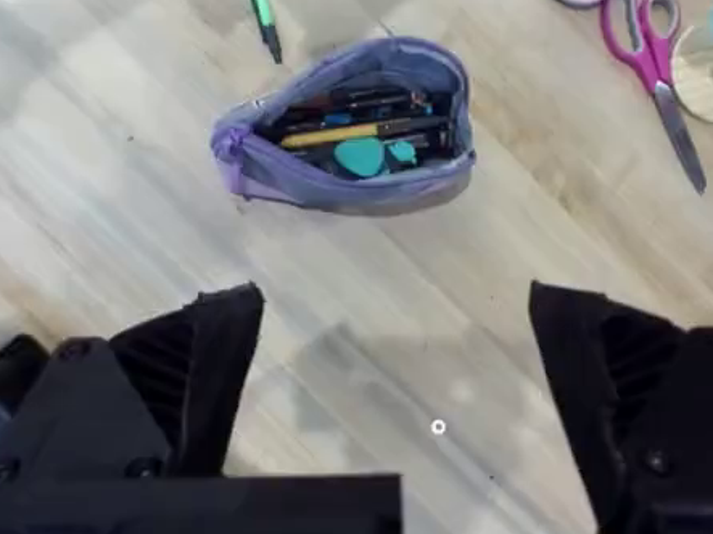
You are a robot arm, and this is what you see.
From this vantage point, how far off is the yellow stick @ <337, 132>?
about 49.5 cm
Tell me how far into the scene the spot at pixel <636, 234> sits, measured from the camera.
about 54.1 cm
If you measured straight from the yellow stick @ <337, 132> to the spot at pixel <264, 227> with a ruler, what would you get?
about 10.6 cm
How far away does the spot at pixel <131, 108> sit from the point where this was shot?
about 52.5 cm
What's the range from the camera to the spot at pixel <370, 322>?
about 52.6 cm
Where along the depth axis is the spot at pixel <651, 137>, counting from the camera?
about 54.5 cm
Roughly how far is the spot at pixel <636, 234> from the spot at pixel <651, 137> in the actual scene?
about 9.5 cm
